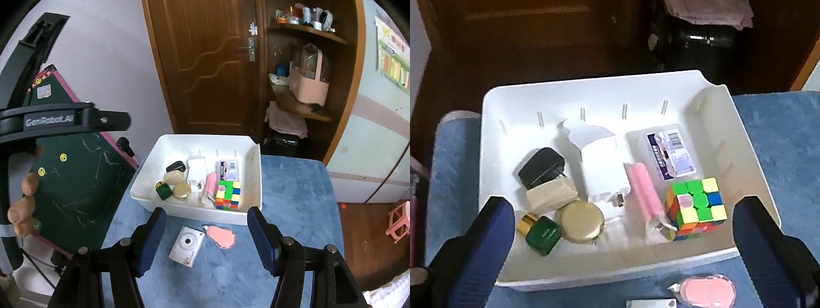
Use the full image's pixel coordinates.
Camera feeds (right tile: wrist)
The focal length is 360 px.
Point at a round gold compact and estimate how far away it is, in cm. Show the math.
Position in the image: (581, 222)
Endpoints: (578, 199), (587, 244)
Size in pixels = sqrt((587 - 578)^2 + (244 - 199)^2) = 46 px
Physical size: about 5.4 cm
Depth = focal length * physical size / size in pixels = 360 * 5.4 / 46 = 42.3 cm
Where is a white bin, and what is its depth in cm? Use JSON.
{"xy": [526, 98], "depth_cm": 44.7}
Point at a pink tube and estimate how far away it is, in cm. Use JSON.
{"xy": [646, 195], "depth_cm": 41.4}
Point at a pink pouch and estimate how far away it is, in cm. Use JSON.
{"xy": [710, 294], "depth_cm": 35.6}
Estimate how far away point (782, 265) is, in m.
0.08
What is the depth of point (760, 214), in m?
0.10
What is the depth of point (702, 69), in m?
1.20
